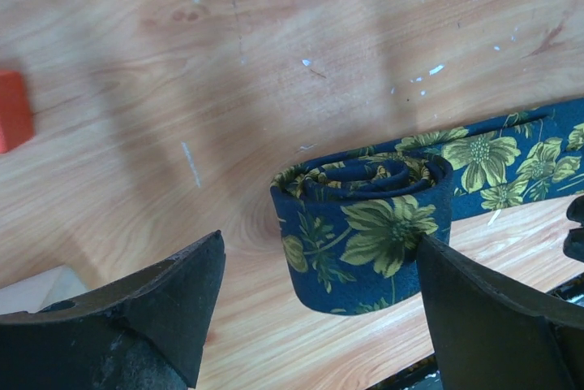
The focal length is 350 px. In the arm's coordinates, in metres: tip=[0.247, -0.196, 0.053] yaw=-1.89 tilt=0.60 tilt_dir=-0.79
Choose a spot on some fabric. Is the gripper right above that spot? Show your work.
Fabric: at (375, 195)
Going straight down, the gripper lands at: (320, 239)
Error right in the picture ~ 0.017 m
Error up in the picture ~ 0.024 m
Picture right, in the arm's axes = (cos(yaw), sin(yaw)) = (cos(-1.89), sin(-1.89)) = (-0.314, -0.949)
Picture up, in the arm's axes = (-sin(yaw), cos(yaw)) = (0.949, -0.314)
Move = error right * picture right + error up * picture up = 0.017 * (-0.314, -0.949) + 0.024 * (0.949, -0.314) = (0.017, -0.024) m
Target = tip + move = (0.247, -0.196) + (0.017, -0.024) = (0.264, -0.220) m
Length of the move = sqrt(0.017**2 + (-0.024)**2) = 0.029 m
Lined up (within 0.02 m)? 0.029 >= 0.02, so no
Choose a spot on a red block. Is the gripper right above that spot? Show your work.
Red block: at (2, 114)
Going straight down, the gripper lands at: (320, 239)
Error right in the picture ~ -0.107 m
Error up in the picture ~ 0.053 m
Picture right, in the arm's axes = (cos(yaw), sin(yaw)) = (cos(-1.89), sin(-1.89)) = (-0.314, -0.949)
Picture up, in the arm's axes = (-sin(yaw), cos(yaw)) = (0.949, -0.314)
Move = error right * picture right + error up * picture up = -0.107 * (-0.314, -0.949) + 0.053 * (0.949, -0.314) = (0.084, 0.085) m
Target = tip + move = (0.247, -0.196) + (0.084, 0.085) = (0.331, -0.111) m
Length of the move = sqrt(0.084**2 + 0.085**2) = 0.120 m
Lined up (within 0.02 m)? 0.120 >= 0.02, so no
